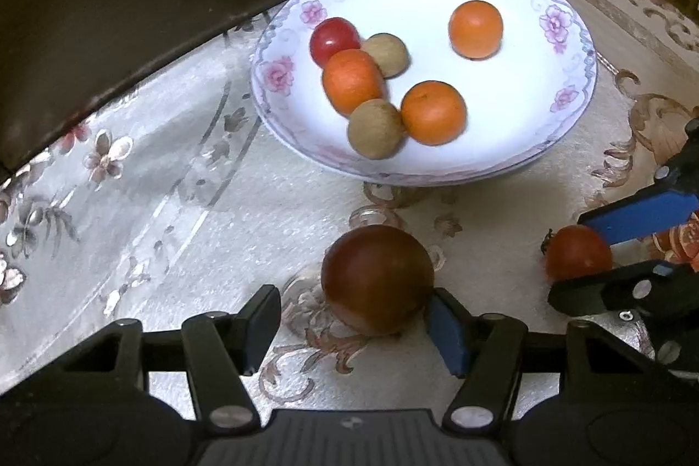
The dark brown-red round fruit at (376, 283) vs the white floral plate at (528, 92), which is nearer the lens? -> dark brown-red round fruit
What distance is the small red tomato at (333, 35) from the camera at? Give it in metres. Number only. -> 0.205
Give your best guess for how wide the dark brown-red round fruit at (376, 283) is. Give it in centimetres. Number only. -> 3.9
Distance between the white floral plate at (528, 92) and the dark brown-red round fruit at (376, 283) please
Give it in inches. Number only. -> 5.1
